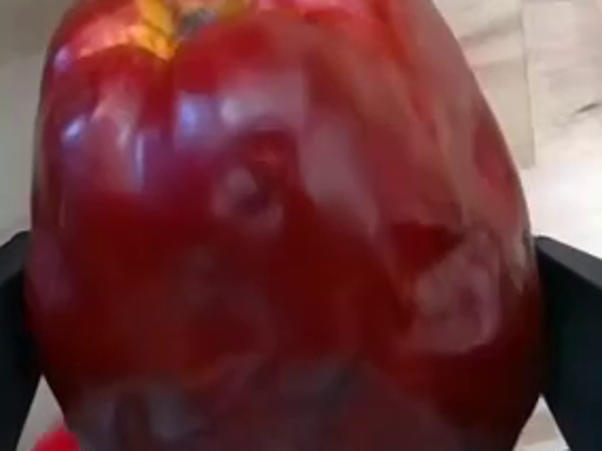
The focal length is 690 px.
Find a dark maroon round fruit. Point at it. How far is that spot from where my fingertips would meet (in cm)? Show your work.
Where the fingertips would meet: pixel (285, 262), depth ≈ 11.0 cm
Dark maroon round fruit: pixel (278, 221), depth ≈ 7.3 cm
Ahead = object depth - fingertip depth = 7.3 - 11.0 = -3.7 cm
Right of the fingertips ≈ -0.4 cm
Down from the fingertips ≈ -1.1 cm
Total distance = √(ahead² + right² + down²) = √((-3.7)² + (-0.4)² + (-1.1)²) = 3.9 cm
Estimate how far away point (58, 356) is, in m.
0.084
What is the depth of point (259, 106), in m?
0.072
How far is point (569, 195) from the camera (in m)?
0.142
